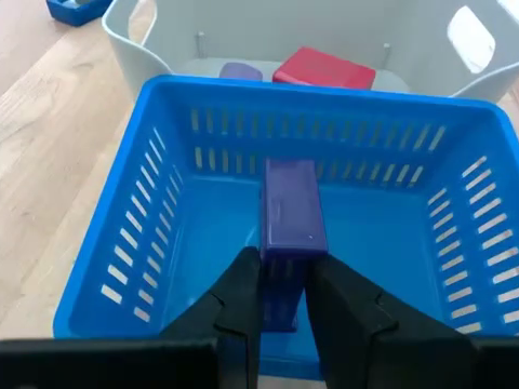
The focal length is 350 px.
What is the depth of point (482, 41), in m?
0.198
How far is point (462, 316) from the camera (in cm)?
14.2
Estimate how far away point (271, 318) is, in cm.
11.9
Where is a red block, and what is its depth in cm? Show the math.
Location: (314, 68)
Opposite edges: (282, 64), (375, 72)
Apparent size = sqrt((375 - 282)**2 + (72 - 64)**2) = 93 px
Physical size ~ 6.1 cm
Depth = focal length * physical size / apparent size = 350 * 6.1 / 93 = 23.0 cm
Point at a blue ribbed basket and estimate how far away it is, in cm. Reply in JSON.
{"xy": [441, 228], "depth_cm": 16.7}
